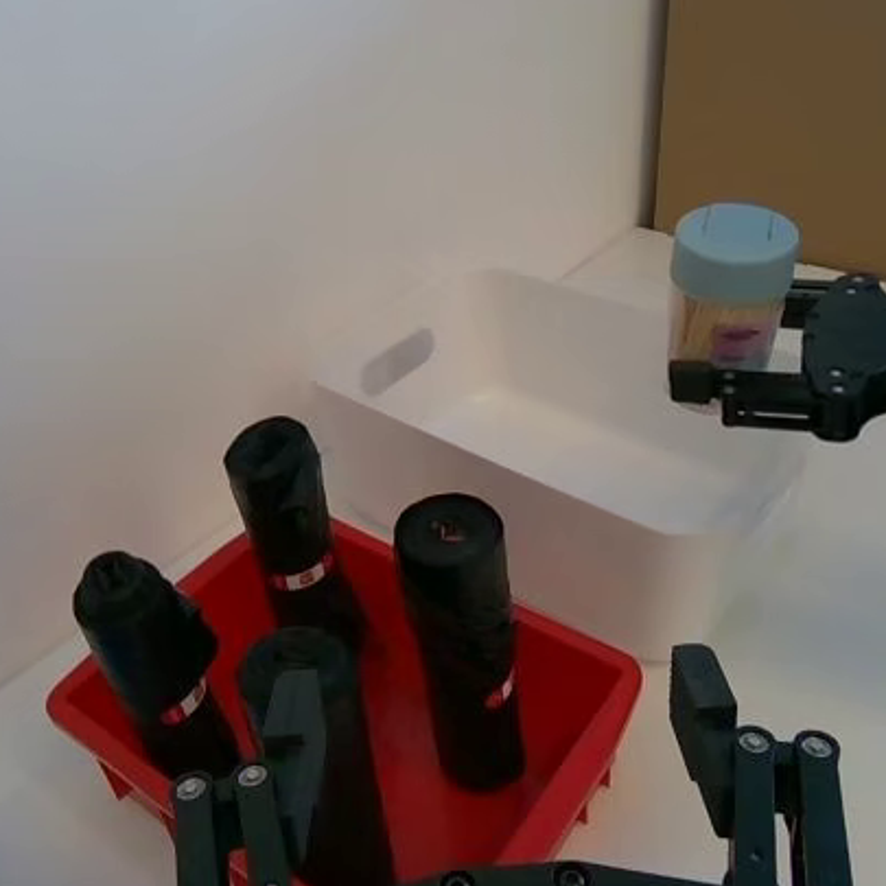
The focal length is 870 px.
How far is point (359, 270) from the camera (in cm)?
66.1
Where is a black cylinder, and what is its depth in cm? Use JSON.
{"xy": [449, 537], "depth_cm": 36.1}
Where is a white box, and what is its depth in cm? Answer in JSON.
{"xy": [504, 388], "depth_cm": 71.1}
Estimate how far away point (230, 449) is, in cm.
42.0
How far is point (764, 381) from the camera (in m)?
0.355
